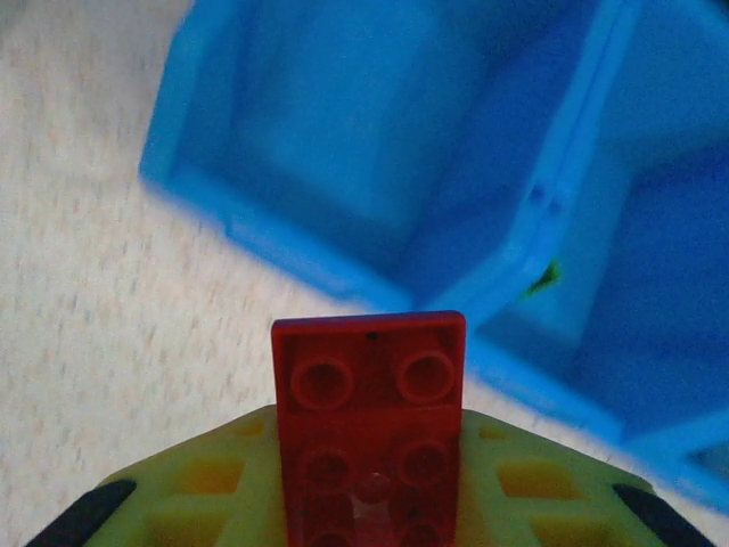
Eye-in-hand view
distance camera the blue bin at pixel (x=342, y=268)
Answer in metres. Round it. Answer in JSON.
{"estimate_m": 0.21}
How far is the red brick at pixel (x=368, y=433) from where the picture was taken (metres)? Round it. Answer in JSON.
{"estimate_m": 0.08}
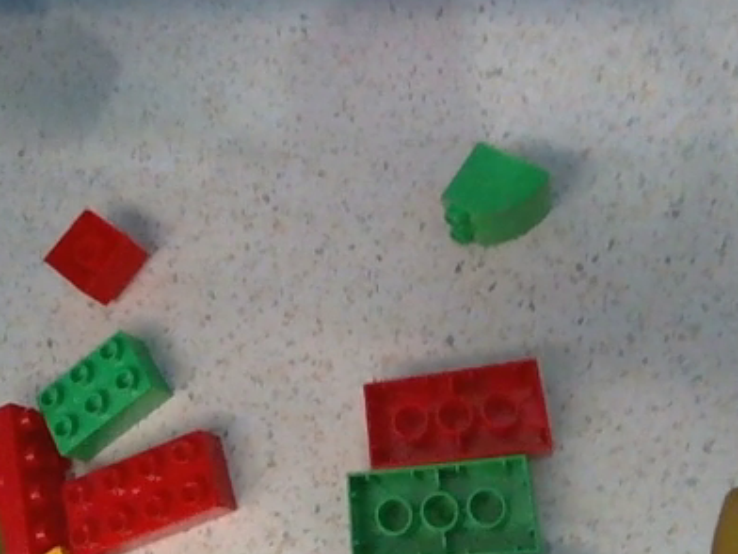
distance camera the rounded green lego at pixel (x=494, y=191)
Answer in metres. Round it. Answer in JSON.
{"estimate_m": 0.28}
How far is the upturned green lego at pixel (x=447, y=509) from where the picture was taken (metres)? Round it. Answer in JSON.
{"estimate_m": 0.26}
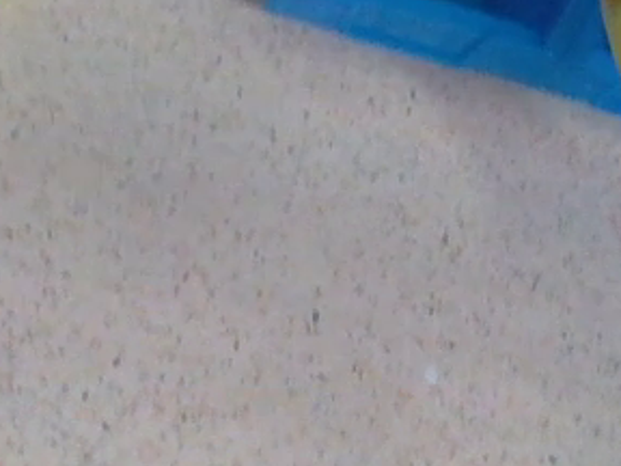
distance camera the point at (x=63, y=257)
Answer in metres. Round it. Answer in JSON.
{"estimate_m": 0.37}
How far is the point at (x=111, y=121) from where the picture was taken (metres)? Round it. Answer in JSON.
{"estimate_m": 0.39}
